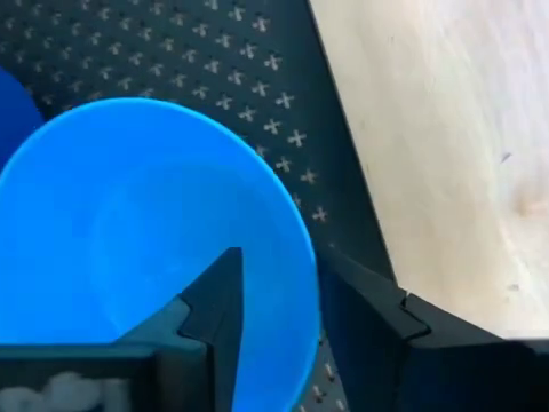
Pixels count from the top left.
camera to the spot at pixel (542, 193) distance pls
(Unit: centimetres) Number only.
13.9
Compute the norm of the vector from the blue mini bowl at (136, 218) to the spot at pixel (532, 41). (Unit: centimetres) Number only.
16.0
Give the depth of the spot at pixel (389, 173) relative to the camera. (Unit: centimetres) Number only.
14.7
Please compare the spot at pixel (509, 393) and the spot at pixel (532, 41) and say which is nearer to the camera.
spot at pixel (509, 393)
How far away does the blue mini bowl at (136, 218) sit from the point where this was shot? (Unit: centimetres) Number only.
14.8
